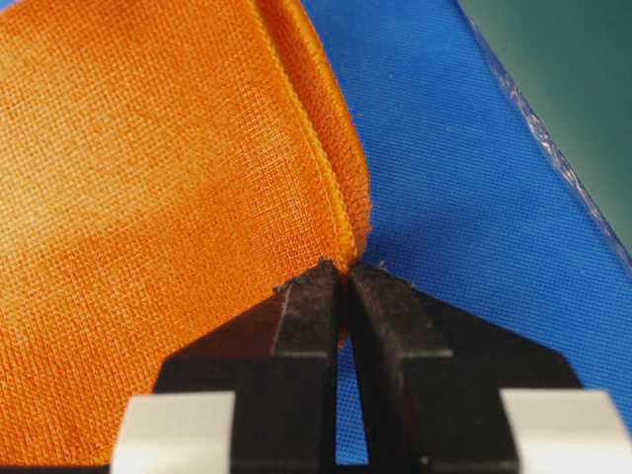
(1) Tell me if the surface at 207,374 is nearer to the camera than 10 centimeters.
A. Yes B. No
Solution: A. Yes
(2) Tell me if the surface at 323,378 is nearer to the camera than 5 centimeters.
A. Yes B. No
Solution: B. No
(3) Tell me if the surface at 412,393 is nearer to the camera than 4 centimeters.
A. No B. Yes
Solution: A. No
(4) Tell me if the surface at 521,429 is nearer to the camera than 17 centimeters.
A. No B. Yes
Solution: B. Yes
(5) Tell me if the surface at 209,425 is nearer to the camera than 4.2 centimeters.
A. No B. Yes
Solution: A. No
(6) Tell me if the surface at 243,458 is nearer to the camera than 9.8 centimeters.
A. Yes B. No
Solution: A. Yes
